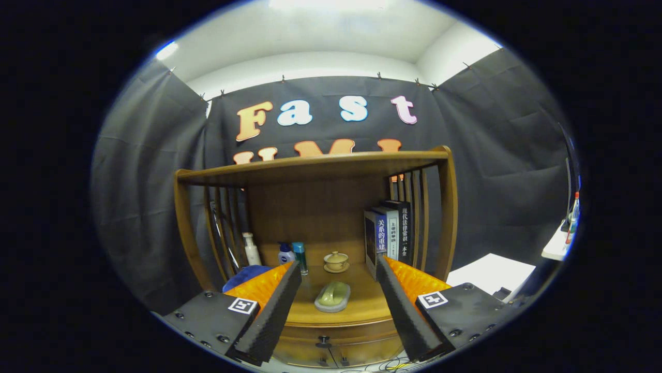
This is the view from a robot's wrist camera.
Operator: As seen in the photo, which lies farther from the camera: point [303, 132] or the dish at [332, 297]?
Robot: Point [303, 132]
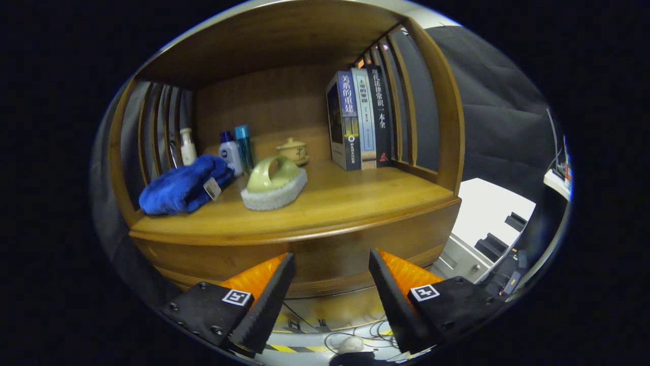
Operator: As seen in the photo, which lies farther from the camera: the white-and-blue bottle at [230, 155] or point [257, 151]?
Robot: Point [257, 151]
